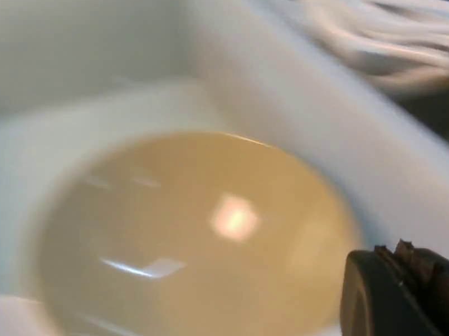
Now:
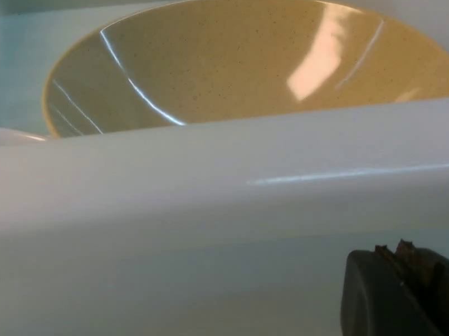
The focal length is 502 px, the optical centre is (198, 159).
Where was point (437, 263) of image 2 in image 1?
on the gripper
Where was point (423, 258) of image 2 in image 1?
on the gripper
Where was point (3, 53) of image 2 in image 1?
out of view
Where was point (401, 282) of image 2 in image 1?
on the gripper
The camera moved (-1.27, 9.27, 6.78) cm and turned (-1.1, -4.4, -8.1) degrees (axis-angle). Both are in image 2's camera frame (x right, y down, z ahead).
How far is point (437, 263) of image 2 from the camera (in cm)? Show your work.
In image 1: it moves with the camera, so can't triangulate
Depth: about 10.3 cm
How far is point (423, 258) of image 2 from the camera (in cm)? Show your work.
In image 1: it moves with the camera, so can't triangulate
Depth: about 10.7 cm
